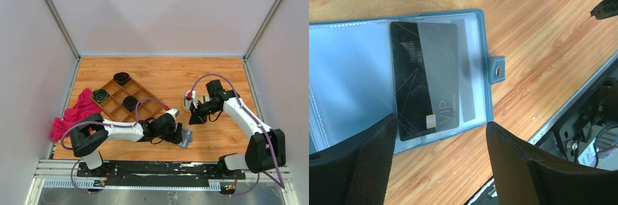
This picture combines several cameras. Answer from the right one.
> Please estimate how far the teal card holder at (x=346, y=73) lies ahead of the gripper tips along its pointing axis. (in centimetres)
1.3 centimetres.
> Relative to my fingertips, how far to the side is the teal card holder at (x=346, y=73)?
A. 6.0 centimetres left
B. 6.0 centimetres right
A
